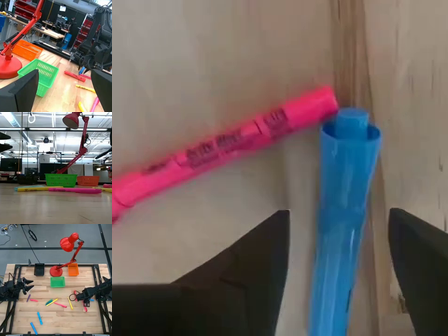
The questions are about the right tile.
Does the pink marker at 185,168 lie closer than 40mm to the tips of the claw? no
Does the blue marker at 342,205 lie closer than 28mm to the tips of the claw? yes
